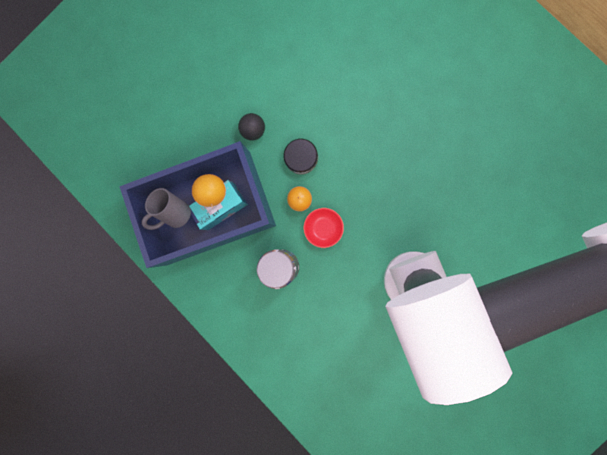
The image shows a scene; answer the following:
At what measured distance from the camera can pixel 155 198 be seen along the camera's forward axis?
102.0 centimetres

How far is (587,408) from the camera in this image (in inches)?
41.13

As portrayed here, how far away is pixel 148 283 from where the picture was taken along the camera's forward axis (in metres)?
1.87

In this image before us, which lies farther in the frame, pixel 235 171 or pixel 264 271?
pixel 235 171

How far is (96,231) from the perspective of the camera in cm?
189.9

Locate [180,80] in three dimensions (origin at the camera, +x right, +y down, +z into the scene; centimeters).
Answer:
(-31.8, -38.1, 114.9)

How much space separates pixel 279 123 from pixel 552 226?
714 millimetres

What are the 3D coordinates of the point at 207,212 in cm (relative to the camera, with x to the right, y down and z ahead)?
(-22.8, -3.5, 105.3)

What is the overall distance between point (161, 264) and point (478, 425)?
2.781 ft

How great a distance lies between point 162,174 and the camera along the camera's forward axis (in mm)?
1019

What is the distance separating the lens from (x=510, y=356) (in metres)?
1.06

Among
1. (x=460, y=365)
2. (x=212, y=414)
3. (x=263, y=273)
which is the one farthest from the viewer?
(x=212, y=414)

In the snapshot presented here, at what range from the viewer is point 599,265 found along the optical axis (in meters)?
0.57

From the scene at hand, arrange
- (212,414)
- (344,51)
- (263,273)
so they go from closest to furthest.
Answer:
(263,273) → (344,51) → (212,414)

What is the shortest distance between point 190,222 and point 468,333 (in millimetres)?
809

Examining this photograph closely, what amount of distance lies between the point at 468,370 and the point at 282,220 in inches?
27.57

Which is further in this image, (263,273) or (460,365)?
(263,273)

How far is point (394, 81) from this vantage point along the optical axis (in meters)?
1.11

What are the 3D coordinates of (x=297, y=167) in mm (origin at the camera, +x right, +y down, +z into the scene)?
(-16, -147, 1082)

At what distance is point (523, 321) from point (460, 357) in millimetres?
100

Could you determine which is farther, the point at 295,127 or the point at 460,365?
the point at 295,127

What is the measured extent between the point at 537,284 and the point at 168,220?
0.76 m

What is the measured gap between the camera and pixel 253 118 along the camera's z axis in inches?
41.98
